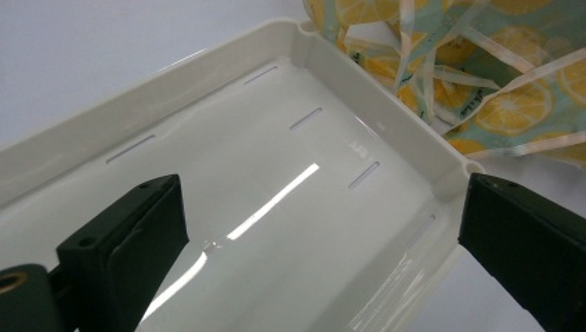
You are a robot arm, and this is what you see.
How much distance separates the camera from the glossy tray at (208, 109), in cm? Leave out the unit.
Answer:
23.1
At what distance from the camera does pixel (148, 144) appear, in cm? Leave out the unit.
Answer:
21.1
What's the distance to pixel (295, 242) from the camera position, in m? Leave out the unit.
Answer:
0.197
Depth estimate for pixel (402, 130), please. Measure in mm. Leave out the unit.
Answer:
222
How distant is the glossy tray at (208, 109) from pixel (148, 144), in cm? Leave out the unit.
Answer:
5.0
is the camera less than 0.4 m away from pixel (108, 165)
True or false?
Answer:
True.
